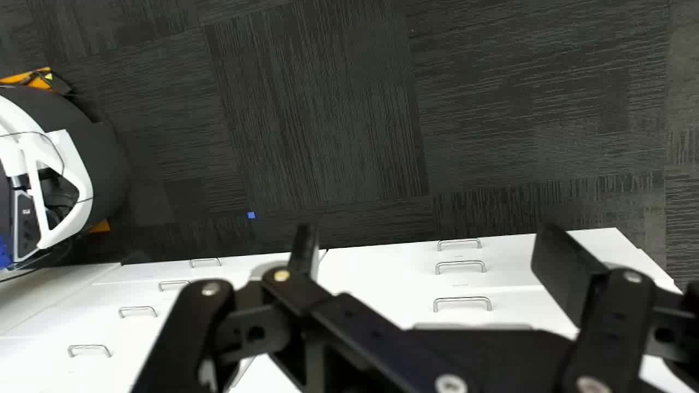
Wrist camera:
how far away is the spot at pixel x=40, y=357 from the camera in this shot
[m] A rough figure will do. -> 0.9 m
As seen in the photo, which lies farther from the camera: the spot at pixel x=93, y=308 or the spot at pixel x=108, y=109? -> the spot at pixel x=108, y=109
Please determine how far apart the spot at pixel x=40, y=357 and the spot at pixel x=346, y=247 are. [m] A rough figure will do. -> 0.9 m
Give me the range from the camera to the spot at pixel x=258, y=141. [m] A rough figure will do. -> 1.3 m
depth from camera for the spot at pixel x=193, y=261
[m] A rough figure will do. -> 1.4 m
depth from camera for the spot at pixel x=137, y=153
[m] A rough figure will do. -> 1.5 m
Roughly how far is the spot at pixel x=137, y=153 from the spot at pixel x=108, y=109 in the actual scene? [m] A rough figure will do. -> 0.2 m
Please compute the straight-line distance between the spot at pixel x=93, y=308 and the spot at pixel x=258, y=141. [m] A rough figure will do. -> 0.7 m
